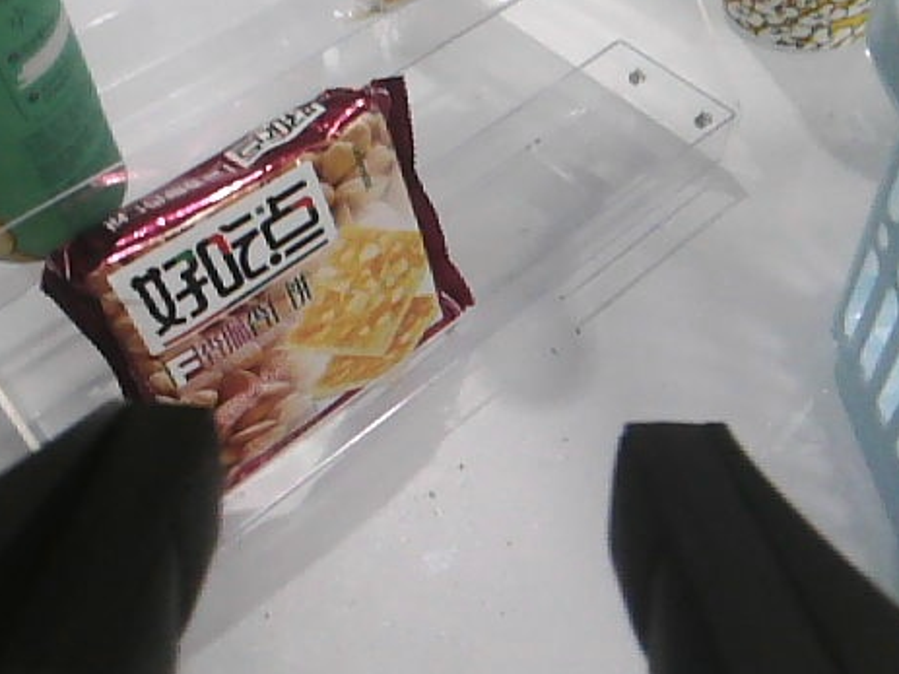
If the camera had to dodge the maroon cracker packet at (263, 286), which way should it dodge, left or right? Right.
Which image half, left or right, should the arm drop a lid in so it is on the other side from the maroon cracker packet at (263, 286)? Right.
